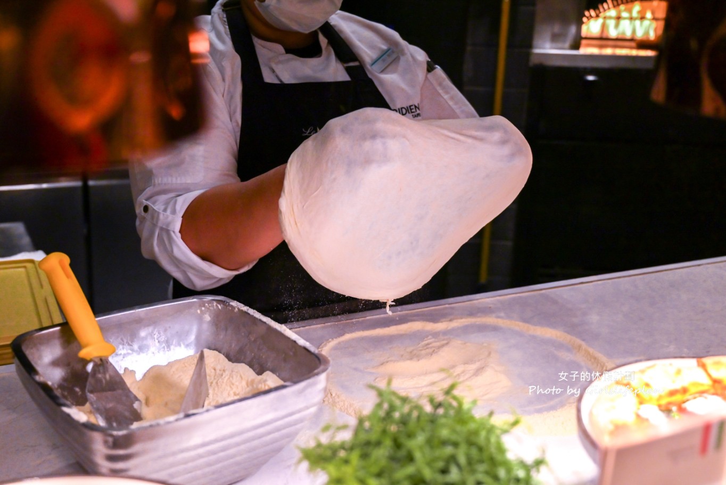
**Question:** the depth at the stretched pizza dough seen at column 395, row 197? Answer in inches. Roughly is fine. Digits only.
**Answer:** 46

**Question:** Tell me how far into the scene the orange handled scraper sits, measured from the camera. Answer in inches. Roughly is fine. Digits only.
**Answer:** 44

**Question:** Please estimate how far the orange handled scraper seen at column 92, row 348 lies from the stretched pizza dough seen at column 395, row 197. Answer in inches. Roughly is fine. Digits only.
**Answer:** 16

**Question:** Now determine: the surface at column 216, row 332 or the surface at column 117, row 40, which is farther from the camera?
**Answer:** surface at column 216, row 332

